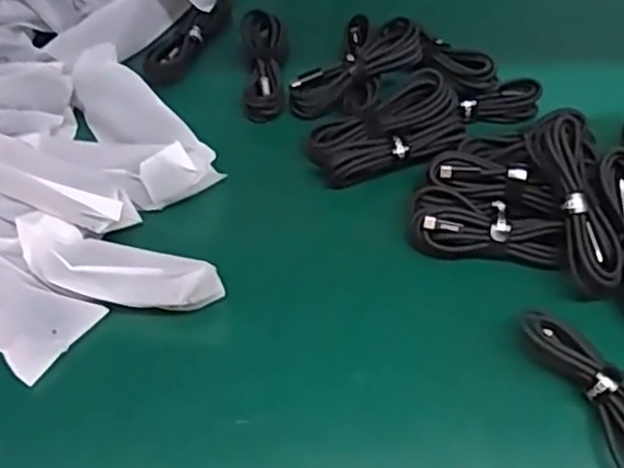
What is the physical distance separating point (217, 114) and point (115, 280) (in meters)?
0.19

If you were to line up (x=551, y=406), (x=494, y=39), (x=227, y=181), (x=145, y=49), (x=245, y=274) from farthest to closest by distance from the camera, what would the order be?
(x=494, y=39)
(x=145, y=49)
(x=227, y=181)
(x=245, y=274)
(x=551, y=406)

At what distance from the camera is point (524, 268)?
0.45 meters

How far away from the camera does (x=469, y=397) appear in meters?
0.41

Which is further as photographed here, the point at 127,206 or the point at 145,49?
the point at 145,49

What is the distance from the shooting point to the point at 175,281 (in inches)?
16.47

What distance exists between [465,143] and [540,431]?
20.0 centimetres

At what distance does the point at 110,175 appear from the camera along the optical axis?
47.6 cm

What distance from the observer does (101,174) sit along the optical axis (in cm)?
47.7

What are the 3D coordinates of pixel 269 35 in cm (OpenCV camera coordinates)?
(-3.6, -16.9, 58.2)

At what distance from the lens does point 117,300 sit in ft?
1.39

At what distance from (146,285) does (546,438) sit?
253 millimetres

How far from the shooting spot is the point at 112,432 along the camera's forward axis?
16.11 inches

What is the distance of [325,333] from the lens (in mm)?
441

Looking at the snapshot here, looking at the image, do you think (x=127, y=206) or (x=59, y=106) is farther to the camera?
(x=59, y=106)

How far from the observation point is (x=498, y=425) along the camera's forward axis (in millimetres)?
403

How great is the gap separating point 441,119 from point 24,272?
0.30 meters

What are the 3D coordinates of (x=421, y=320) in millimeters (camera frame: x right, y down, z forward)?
(70, 55, 439)

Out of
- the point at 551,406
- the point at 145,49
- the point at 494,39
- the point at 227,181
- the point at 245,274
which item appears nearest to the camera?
the point at 551,406

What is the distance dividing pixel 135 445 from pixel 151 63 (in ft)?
1.03

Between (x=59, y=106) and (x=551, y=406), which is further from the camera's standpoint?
(x=59, y=106)

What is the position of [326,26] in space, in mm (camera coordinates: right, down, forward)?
(13, -186, 616)

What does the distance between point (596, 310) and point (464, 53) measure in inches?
8.85
